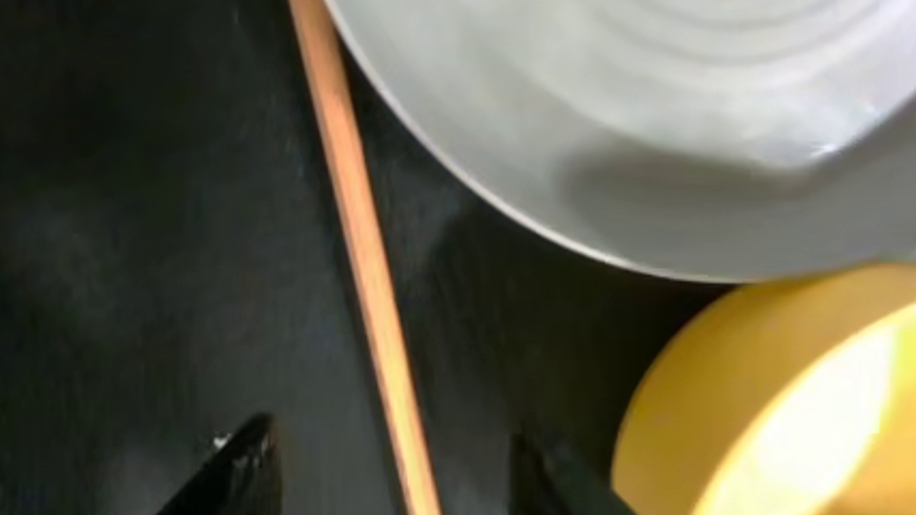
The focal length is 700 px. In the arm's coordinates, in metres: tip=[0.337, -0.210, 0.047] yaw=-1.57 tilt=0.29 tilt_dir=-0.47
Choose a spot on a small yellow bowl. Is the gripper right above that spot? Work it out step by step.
Small yellow bowl: at (850, 451)
Spot straight below the gripper: (362, 314)
Gap right in the picture ≈ 0.124 m
Gap up in the picture ≈ -0.042 m
Picture right, in the arm's axes = (cos(yaw), sin(yaw)) = (cos(-1.57), sin(-1.57)) = (0.001, -1.000)
Picture up, in the arm's axes = (-sin(yaw), cos(yaw)) = (1.000, 0.001)
Move = gap right × picture right + gap up × picture up = 0.124 × (0.001, -1.000) + (-0.042) × (1.000, 0.001) = (-0.042, -0.124) m
Target = tip + move = (0.337, -0.210) + (-0.042, -0.124) = (0.295, -0.334) m
Distance to move = √((-0.042)² + (-0.124)²) = 0.131 m
Lined up (within 0.02 m)? 0.131 ≥ 0.02, so no
